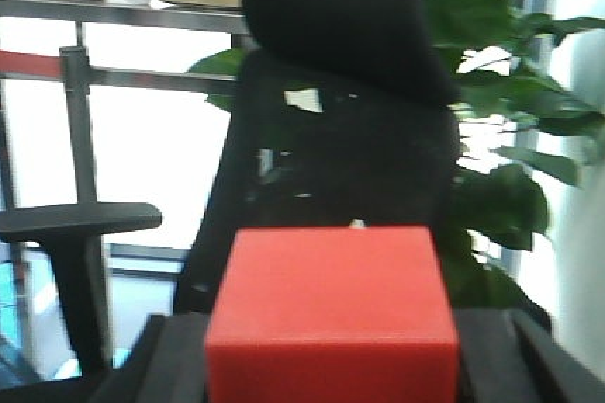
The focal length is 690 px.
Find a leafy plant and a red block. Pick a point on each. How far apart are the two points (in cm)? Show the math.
Leafy plant: at (472, 6), depth ≈ 113.9 cm
Red block: at (331, 343), depth ≈ 8.3 cm
Offset across the image ≈ 37.1 cm
Depth offset = 113.9 − 8.3 = 105.6 cm
Straight-line distance = √(offset across the image² + depth offset²) = √(37.1² + 105.6²) = 111.9 cm
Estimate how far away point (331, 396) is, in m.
0.09
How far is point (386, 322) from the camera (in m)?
0.09
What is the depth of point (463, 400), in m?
0.09
